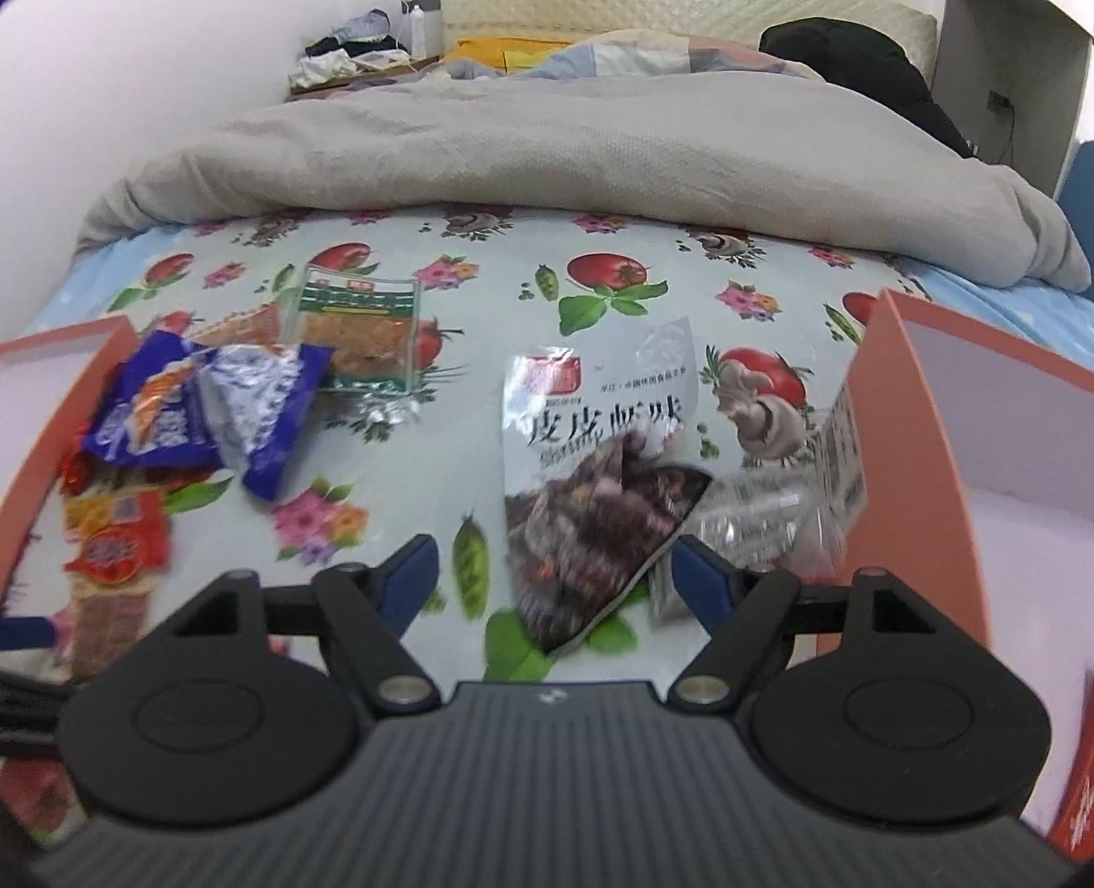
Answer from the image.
After releasing the green-topped packet at column 359, row 328, which way in the camera image should the wrist move to get to the silver shrimp snack packet at column 595, row 478, left or right?
right
Which fits the blank to make this true, farther from or closer to: 'the silver shrimp snack packet at column 595, row 478 is ___ the camera than the green-topped packet at column 359, row 328'?
closer to
Approaching the green-topped packet at column 359, row 328 to sweep it over to the silver shrimp snack packet at column 595, row 478: come at it from the left or right, in camera terms?
left
